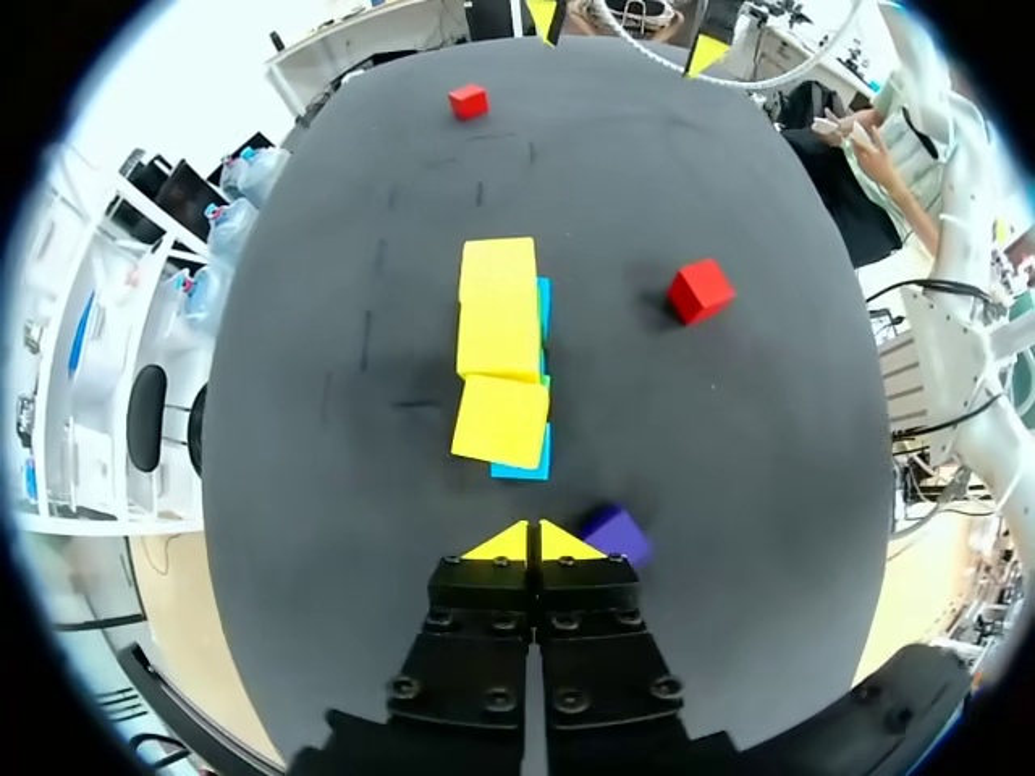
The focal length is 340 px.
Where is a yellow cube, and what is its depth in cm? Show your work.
Pixel: (502, 421)
Edge pixels: (460, 414), (543, 428)
Size in the image = sqrt((543 - 460)**2 + (428 - 414)**2) = 84 px
Actual size ~ 3.0 cm
Depth = focal length * actual size / size in the image = 340 * 3.0 / 84 = 12.1 cm
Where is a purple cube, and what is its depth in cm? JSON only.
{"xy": [612, 532], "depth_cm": 16.5}
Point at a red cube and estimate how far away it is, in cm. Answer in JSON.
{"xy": [699, 291], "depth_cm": 18.9}
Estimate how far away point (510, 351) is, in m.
0.126
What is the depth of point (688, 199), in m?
0.240
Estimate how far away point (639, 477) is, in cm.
19.8
